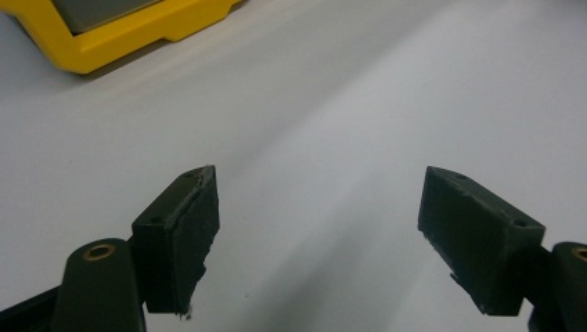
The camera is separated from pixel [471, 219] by 0.08 metres.
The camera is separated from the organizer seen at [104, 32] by 0.19 metres.
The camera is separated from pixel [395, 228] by 0.16 metres.
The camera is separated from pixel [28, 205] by 0.16 metres.
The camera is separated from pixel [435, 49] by 0.25 metres.
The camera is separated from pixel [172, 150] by 0.18 metres.
